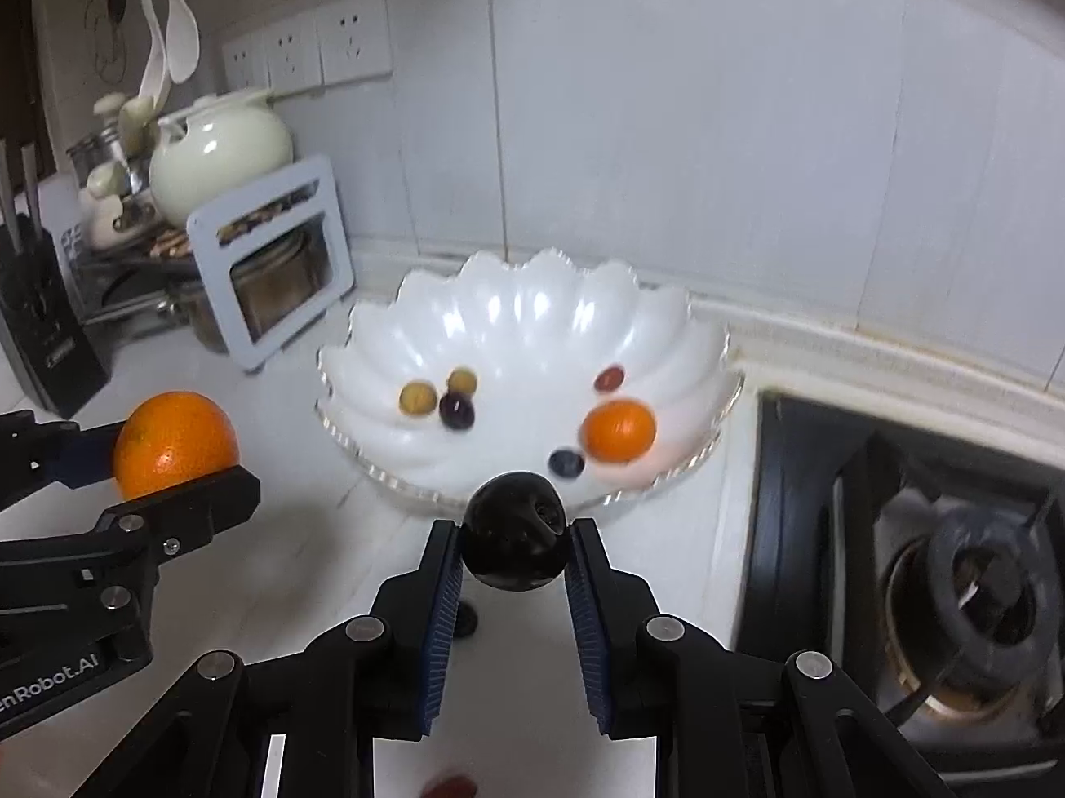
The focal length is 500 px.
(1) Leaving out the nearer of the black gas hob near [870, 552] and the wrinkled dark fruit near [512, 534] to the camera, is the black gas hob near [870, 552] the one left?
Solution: Yes
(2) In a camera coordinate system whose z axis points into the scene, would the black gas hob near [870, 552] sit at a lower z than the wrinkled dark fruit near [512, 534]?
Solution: No
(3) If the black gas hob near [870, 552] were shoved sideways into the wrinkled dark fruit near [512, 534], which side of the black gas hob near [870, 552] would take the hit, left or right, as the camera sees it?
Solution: Left
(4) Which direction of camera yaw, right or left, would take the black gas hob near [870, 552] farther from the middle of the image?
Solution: Left
